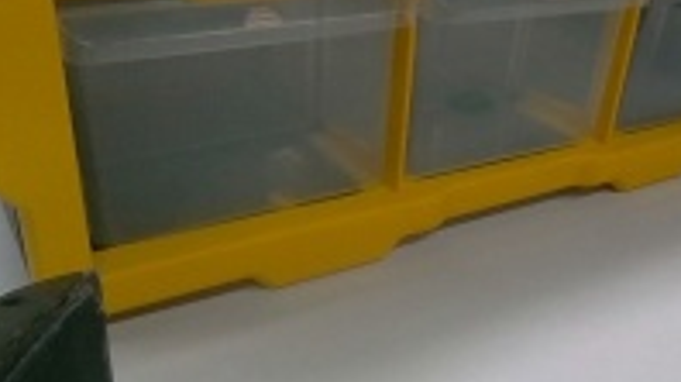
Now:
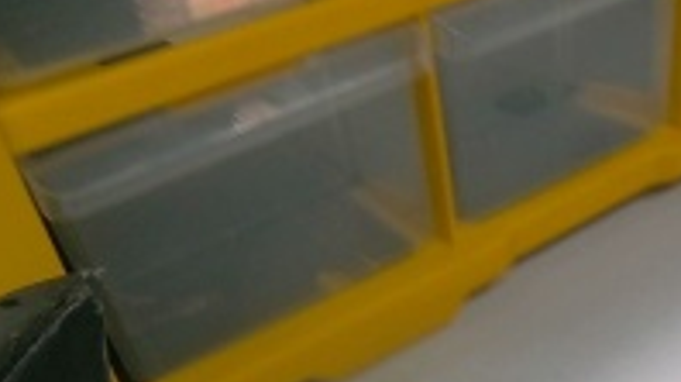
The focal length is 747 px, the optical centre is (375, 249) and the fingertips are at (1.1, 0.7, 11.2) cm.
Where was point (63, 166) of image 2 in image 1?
[91, 18]
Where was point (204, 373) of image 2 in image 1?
[161, 249]
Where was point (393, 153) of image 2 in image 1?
[364, 95]
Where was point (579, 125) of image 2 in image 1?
[517, 126]
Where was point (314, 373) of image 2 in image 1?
[256, 273]
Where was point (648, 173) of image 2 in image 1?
[570, 175]
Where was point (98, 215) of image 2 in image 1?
[111, 67]
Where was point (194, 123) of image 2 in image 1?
[211, 13]
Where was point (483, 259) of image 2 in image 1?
[420, 209]
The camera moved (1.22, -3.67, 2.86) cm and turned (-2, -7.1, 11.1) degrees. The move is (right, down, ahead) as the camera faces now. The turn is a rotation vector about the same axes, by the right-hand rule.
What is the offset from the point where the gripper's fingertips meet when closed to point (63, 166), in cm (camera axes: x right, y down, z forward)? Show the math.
Same point in image 1: (91, 18)
Lens distortion: small
With the camera's turn undone = (91, 18) rotated by (2, 7.1, -11.1) degrees = (150, 48)
Parallax in y = 48 - 166 = -118 px
Pixels from centre = 48 - 249 = -201 px
Depth = (focal length · move down - pixels from centre · move ahead) / parallax = (747 · (-3.67) - (-201) · 2.86) / (-118) = (-2741.49 - (-574.86)) / (-118) = -2166.63 / (-118) = 18.4 cm
Right of the camera = (x - centre x) · depth / focal length = (63 - 375) · 18.4 / 747 = -7.7 cm
Down from the camera = (y - centre y) · depth / focal length = (166 - 249) · 18.4 / 747 = -2.0 cm
From the fingertips = (right, down, depth) - fingertips = (-7.7, -2.0, 18.4) - (1.1, 0.7, 11.2) = (-8.8, -2.7, 7.2) cm
Would the fingertips close on that exact spot? no
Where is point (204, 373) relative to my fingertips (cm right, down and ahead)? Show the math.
Same point in image 1: (161, 249)
Lens distortion: small
With the camera's turn undone = (161, 249) rotated by (2, 7.1, -11.1) degrees = (259, 255)
Parallax in y = 255 - 373 = -118 px
Pixels from centre = 255 - 249 = 6 px
Depth = (focal length · move down - pixels from centre · move ahead) / parallax = (747 · (-3.67) - 6 · 2.86) / (-118) = (-2741.49 - 17.16) / (-118) = -2758.65 / (-118) = 23.4 cm
Right of the camera = (x - centre x) · depth / focal length = (204 - 375) · 23.4 / 747 = -5.4 cm
Down from the camera = (y - centre y) · depth / focal length = (373 - 249) · 23.4 / 747 = 3.9 cm
From the fingertips = (right, down, depth) - fingertips = (-5.4, 3.9, 23.4) - (1.1, 0.7, 11.2) = (-6.5, 3.2, 12.2) cm
Would the fingertips close on that exact spot? no
